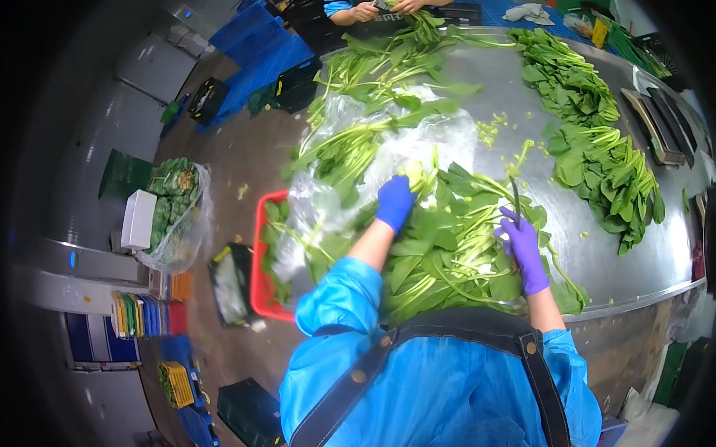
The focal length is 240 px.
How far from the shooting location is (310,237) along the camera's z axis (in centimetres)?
63.7

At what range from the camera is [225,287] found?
164.7 centimetres

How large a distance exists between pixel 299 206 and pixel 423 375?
551mm

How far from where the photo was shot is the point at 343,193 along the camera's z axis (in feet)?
2.102

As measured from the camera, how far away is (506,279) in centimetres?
42.2

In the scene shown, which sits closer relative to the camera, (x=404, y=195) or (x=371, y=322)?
(x=371, y=322)

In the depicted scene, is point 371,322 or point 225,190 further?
point 225,190

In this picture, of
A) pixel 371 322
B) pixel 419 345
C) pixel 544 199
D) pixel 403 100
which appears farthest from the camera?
pixel 403 100

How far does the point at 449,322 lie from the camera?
0.877ft

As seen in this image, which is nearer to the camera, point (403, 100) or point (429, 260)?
point (429, 260)

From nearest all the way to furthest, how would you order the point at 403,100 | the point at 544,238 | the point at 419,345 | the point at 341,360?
the point at 341,360, the point at 419,345, the point at 544,238, the point at 403,100

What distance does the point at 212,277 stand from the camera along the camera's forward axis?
178.5 centimetres

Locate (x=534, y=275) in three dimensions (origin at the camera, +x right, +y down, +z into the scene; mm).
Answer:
(307, 86, 317)

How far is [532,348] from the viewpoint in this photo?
18.7cm

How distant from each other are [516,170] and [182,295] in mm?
3196

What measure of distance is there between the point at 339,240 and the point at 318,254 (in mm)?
69

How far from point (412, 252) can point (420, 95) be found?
488 millimetres

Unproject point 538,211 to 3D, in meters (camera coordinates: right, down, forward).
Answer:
(0.441, -0.039, 0.450)

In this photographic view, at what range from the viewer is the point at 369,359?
0.220m

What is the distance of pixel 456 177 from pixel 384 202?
22.2cm

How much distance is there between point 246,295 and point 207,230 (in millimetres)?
1021

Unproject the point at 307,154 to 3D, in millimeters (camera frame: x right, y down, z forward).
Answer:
(-165, -228, 740)

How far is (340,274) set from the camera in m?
0.354
